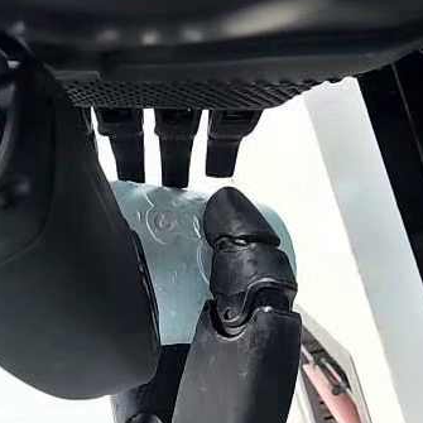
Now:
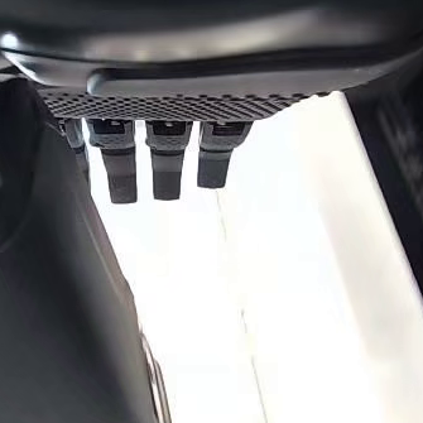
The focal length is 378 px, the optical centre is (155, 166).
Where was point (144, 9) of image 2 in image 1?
moved
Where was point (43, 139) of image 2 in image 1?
on the gripper
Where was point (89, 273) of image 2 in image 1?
on the gripper
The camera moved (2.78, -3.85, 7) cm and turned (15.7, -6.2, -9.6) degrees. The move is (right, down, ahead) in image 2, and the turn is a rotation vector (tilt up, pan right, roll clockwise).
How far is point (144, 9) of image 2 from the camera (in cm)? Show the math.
In image 1: it moved, so can't triangulate
Depth ≈ 5.0 cm
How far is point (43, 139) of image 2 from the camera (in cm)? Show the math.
In image 1: it moves with the camera, so can't triangulate
Depth ≈ 6.0 cm
